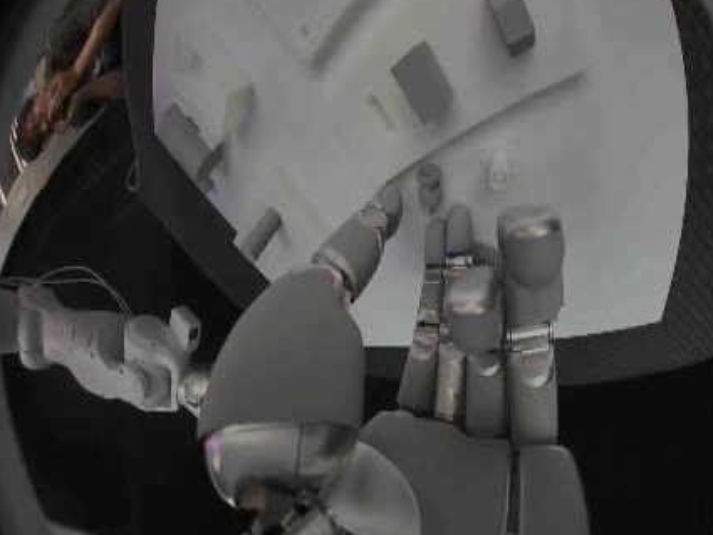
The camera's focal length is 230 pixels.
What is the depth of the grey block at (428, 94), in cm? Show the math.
Actual size ≈ 2.3 cm
Edge pixels: (408, 53), (440, 117)
Size in the image = √((440 - 408)² + (117 - 53)²) = 72 px
Depth = focal length × actual size / size in the image = 230 × 2.3 / 72 = 7.3 cm
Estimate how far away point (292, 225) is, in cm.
18.0
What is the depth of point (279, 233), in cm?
19.5
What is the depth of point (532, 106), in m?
0.08
